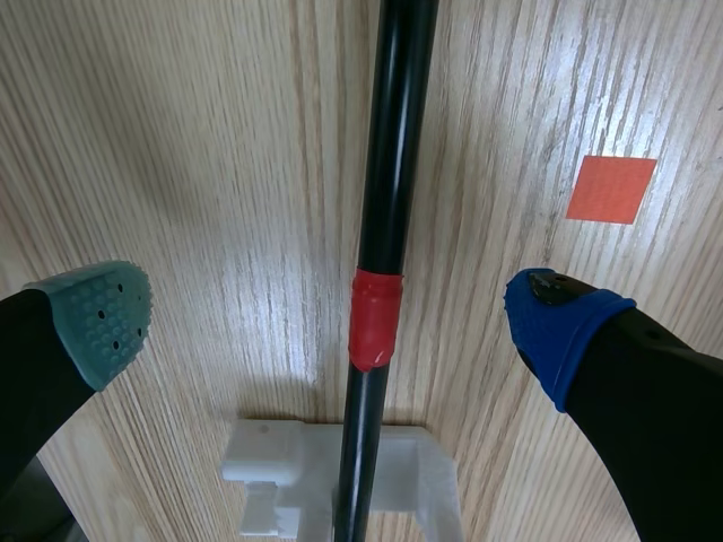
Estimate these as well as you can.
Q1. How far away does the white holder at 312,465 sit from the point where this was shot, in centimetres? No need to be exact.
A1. 16 centimetres

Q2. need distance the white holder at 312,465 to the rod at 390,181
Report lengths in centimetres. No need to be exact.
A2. 11 centimetres

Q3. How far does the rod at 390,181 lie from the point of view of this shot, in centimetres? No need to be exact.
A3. 10 centimetres

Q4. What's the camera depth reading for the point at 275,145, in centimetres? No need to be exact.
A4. 12 centimetres

